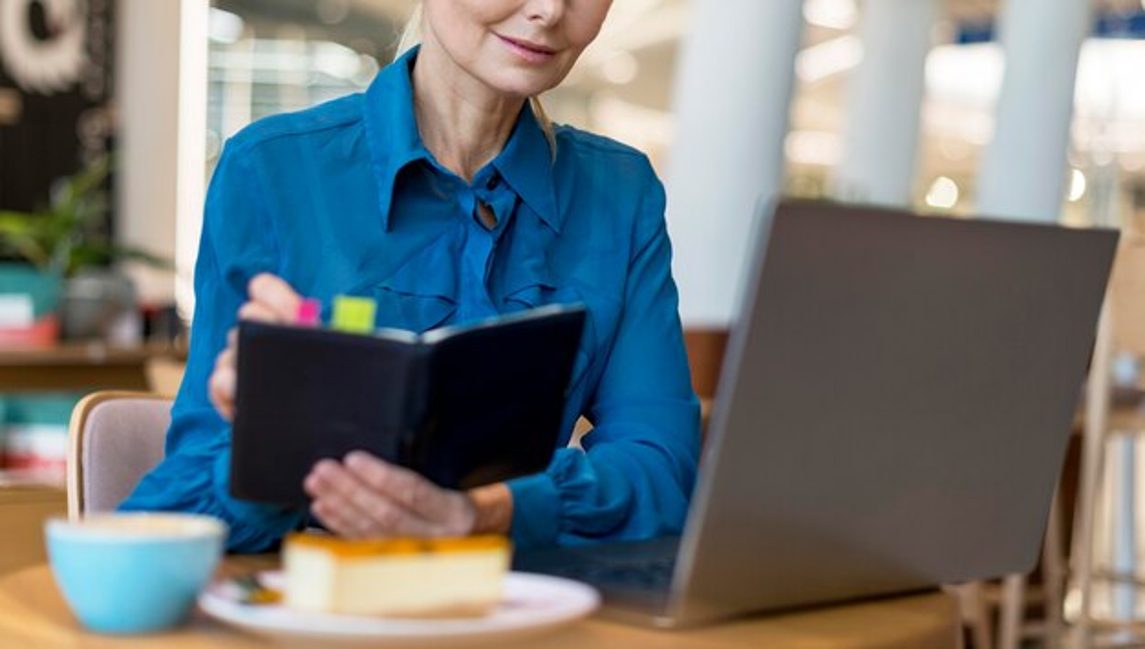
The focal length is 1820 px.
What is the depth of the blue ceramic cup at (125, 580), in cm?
92.3
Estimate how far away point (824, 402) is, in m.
1.035
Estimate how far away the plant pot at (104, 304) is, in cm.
475.4
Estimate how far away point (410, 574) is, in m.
0.926
